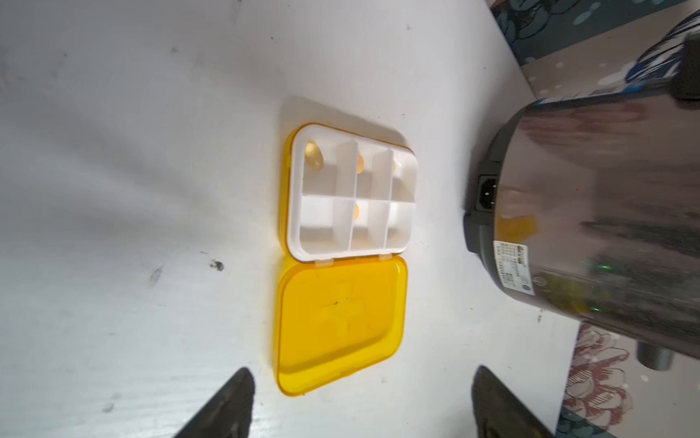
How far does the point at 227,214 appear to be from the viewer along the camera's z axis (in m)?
0.135

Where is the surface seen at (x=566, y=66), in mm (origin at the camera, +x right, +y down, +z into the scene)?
(259, -170, 319)

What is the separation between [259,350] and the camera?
6.00 inches

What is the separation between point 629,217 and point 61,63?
10.90 inches

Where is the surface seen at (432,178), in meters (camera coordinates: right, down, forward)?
(0.069, -0.031, 0.226)

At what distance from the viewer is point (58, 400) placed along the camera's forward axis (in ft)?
0.349

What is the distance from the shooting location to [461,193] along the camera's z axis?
0.254m

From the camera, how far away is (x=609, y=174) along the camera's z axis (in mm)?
167

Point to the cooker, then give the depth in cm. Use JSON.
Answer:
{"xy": [628, 220], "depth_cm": 15.9}

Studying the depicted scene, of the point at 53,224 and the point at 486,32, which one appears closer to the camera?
the point at 53,224

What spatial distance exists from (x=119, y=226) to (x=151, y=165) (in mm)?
26

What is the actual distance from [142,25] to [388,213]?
0.137 m

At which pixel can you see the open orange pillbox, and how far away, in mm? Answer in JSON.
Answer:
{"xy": [353, 190], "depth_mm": 153}

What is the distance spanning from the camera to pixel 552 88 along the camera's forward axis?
355 millimetres

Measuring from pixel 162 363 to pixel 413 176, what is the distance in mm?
167

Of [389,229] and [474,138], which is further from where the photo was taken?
[474,138]

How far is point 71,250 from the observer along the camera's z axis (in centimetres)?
10.4

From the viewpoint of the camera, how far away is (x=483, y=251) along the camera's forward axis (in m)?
0.243
